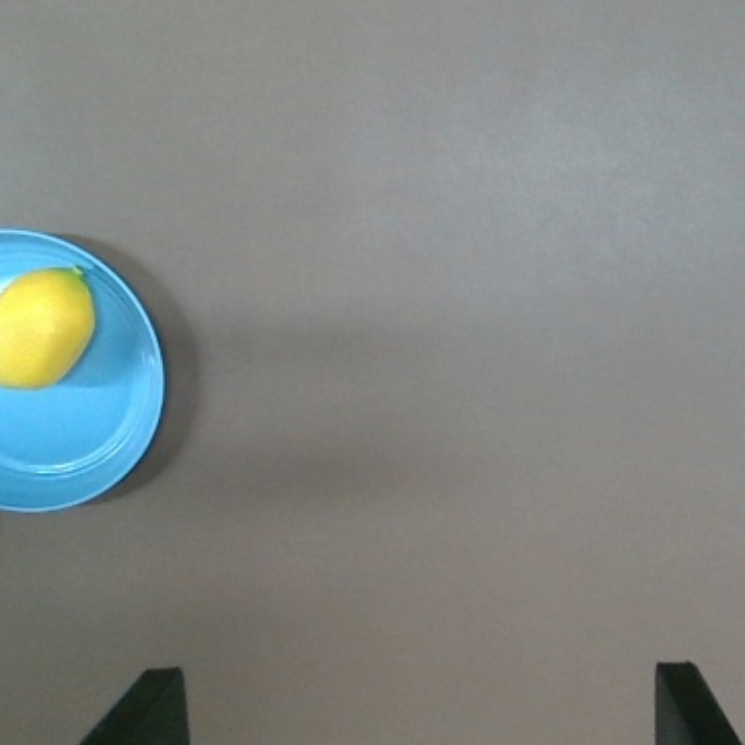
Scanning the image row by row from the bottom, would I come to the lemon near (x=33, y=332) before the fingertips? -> no
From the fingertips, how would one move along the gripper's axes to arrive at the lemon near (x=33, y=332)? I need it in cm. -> 27.0 to the left, 5.4 up, 35.5 forward
